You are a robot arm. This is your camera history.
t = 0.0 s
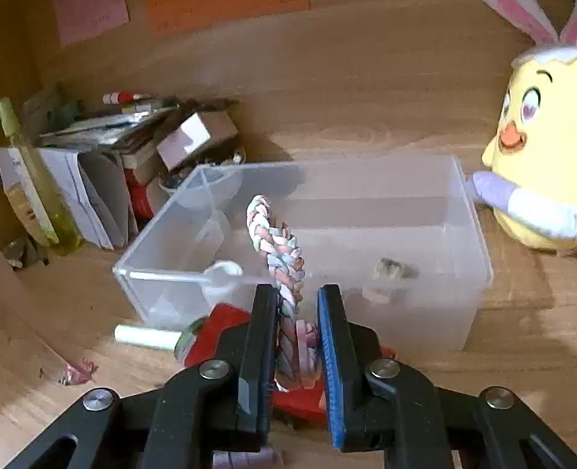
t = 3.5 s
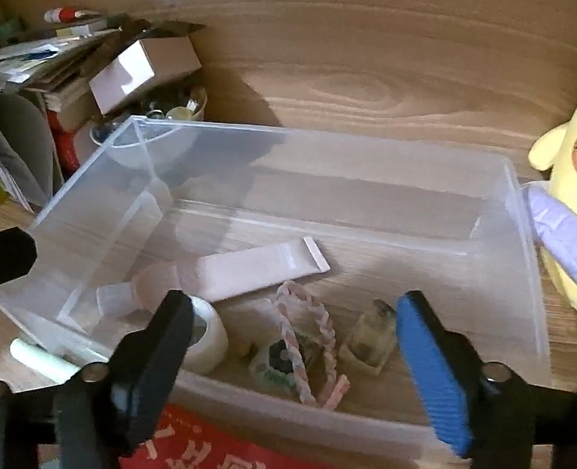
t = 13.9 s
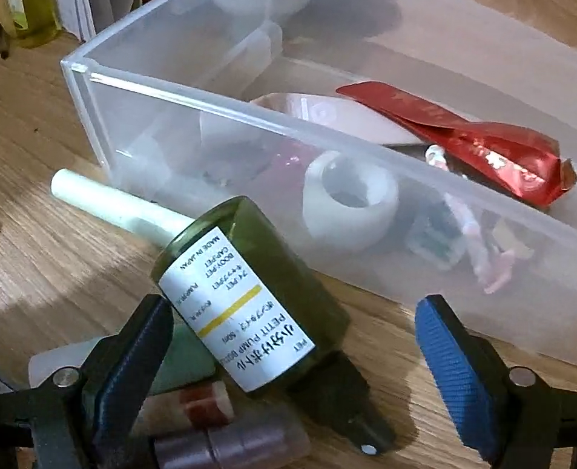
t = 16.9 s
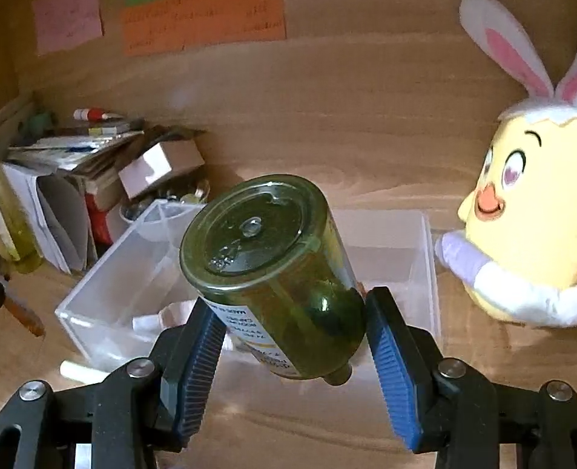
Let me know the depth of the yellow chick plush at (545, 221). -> 20.3 cm
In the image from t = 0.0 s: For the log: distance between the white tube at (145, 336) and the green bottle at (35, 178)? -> 25.7 cm
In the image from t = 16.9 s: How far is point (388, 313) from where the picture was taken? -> 10.0 cm
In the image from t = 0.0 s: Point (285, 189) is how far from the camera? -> 36.7 cm
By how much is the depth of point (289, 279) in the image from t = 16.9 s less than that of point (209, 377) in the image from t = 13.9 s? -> 4.1 cm
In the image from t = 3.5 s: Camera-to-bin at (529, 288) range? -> 13.4 cm
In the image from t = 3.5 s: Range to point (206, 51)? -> 30.1 cm
